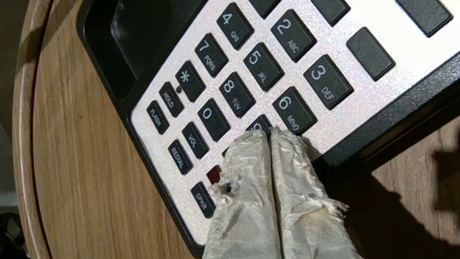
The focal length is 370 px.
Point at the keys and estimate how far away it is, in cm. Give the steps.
Position in the image: (263, 66)
Opposite edges: (251, 50), (275, 83)
Size in the image = √((275 - 251)² + (83 - 50)²) = 41 px
Real size ≈ 1.6 cm
Depth = focal length · real size / size in the image = 370 · 1.6 / 41 = 14.4 cm
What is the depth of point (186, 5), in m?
0.156
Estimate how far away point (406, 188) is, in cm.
14.8
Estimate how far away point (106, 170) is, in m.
0.248
